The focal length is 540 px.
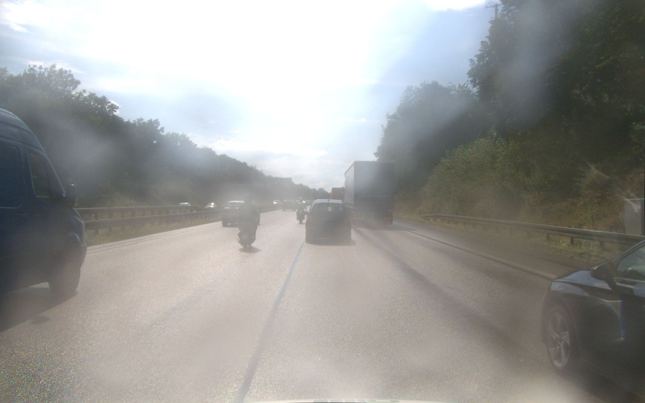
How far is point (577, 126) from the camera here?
28.9 meters

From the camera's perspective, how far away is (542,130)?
34834 millimetres

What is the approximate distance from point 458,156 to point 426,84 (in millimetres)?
31417

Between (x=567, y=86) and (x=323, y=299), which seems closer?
(x=323, y=299)

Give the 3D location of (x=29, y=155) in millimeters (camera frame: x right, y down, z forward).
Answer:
(-4060, -559, 7391)

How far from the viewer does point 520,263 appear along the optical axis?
547 inches

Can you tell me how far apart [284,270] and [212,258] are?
3.23 meters

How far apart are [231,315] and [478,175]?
3652 centimetres

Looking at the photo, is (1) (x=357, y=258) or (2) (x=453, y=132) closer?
(1) (x=357, y=258)

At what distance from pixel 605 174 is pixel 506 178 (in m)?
8.91

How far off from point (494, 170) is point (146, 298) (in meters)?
34.2

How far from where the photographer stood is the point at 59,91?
245 feet

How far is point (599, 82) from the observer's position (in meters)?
34.2

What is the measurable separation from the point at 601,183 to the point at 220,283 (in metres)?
22.0

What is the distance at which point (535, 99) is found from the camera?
3315cm

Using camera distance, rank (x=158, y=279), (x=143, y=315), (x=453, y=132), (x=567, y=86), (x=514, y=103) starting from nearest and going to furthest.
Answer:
(x=143, y=315), (x=158, y=279), (x=567, y=86), (x=514, y=103), (x=453, y=132)

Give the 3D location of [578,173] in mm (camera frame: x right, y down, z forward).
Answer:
(12974, -1227, 28085)

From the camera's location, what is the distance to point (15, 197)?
688 cm

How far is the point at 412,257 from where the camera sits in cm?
1511

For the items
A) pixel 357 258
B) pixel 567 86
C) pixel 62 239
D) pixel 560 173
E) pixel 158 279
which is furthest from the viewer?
pixel 567 86

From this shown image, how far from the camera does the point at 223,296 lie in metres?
8.69

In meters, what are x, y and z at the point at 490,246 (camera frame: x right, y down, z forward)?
(5.73, 1.62, 19.10)

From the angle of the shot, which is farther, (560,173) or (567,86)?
(567,86)
